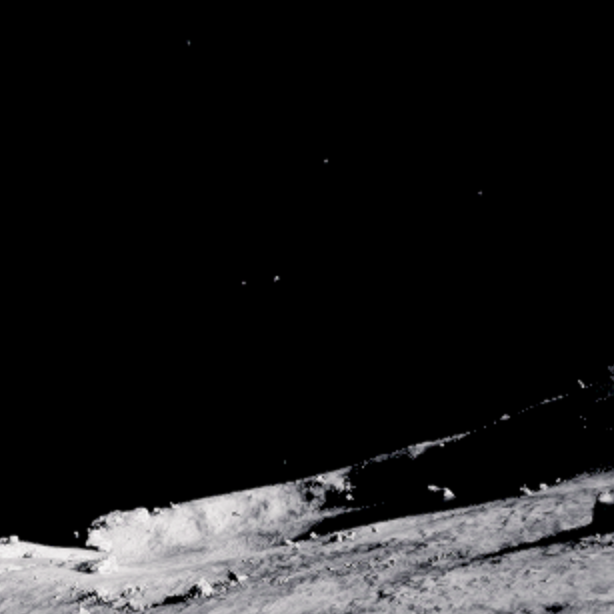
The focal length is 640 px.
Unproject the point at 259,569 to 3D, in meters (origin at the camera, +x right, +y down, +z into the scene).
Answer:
(-4.98, 27.55, 61.93)

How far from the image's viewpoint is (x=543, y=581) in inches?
726

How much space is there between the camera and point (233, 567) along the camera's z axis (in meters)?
70.4

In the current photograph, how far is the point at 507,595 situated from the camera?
1746 centimetres

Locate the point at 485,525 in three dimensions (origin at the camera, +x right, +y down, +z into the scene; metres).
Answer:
(13.71, 17.40, 48.41)

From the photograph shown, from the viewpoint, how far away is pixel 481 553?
34.3 metres

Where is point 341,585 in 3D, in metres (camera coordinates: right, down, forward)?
(1.90, 15.85, 33.76)

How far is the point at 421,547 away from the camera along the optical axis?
145 ft

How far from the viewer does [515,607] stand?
50.4 feet

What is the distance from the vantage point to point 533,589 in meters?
17.4

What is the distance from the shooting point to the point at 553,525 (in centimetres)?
3875

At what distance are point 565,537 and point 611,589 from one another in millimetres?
18011

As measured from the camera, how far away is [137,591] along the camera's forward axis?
62612 millimetres

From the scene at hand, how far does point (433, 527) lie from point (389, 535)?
7618 mm
